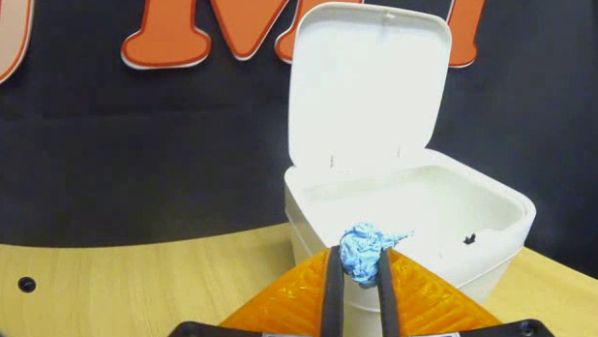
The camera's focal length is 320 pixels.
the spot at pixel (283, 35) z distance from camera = 39.2 centimeters
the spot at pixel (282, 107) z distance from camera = 48.0 centimeters
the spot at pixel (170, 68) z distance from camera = 37.5 centimeters
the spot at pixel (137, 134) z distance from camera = 41.7 centimeters
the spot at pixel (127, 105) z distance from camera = 38.5 centimeters
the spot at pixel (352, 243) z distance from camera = 14.6 centimeters
